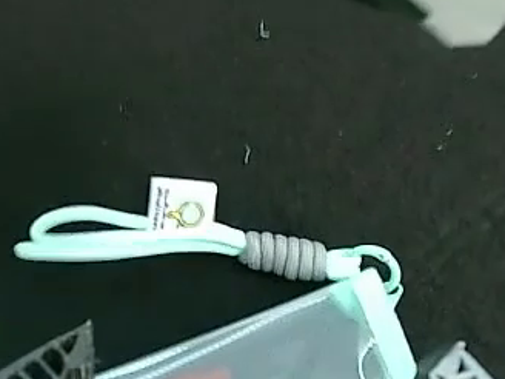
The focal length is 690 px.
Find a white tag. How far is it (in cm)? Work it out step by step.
Position in the image: (182, 202)
Edges: (148, 203), (214, 203)
Span in the image = 214 − 148 = 66 px
Real span ≈ 3.1 cm
Distance from the camera = focal length × real span ÷ span in the image = 690 × 3.1 ÷ 66 = 32.4 cm
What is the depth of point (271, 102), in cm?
31.3
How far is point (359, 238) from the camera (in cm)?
28.7
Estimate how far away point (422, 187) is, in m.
0.285
